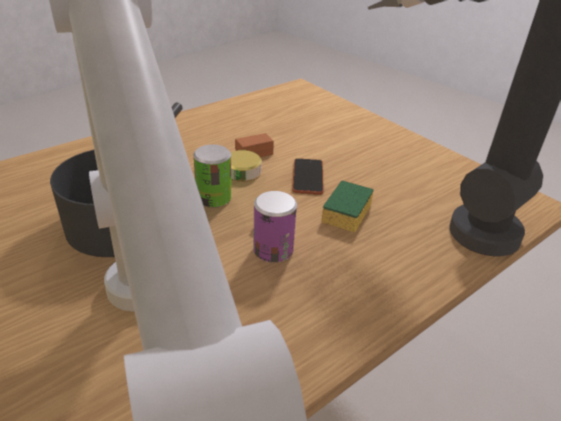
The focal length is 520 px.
Could you work out the distance between the surface at 327,102 and the can @ 244,166 (cm)? Roughly is fine. Say it as you would aloud.
=> Forty-nine centimetres
Could you work out the distance between the surface at 181,118 and the sponge @ 347,206 (cm)? Roughly is fine. Say it as you would aloud.
=> Fifty-nine centimetres
Could you work out the distance between the block @ 256,145 and the phone @ 308,176 (cm)? Roughly is fine. Say it as you would aloud.
=> Fifteen centimetres
Could you work out the distance between the surface at 298,101 and the surface at 313,163 (cm)? Roughly is fine. Say it as you would aloud.
=> Thirty-seven centimetres
Could you work out the distance between the surface at 316,176 and the surface at 184,248 (cm)? Roughly is fine. Say it as you would aloud.
=> Eighty-five centimetres
What is the depth value of the phone @ 308,176 (cm)? Roughly is fine. Say it as you would aloud.
=> One hundred fifteen centimetres
Work out how far the sponge @ 347,206 is from the camera's viewpoint. I need it in cm. Roughly is fine. Say it as you would aloud.
=> One hundred one centimetres
I need to know which is nearer the camera, the surface at 313,163 or the surface at 201,401.
=> The surface at 201,401
